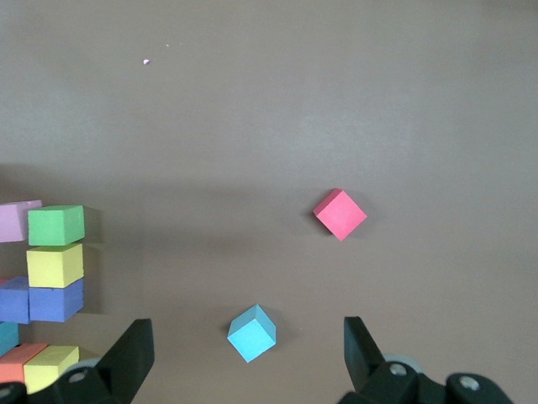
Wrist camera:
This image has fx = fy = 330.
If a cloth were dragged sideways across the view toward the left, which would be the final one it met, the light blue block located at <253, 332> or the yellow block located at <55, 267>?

The yellow block.

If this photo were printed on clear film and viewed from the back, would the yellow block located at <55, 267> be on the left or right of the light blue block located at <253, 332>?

Right.

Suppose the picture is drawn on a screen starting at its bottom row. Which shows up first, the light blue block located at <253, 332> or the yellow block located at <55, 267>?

The light blue block.

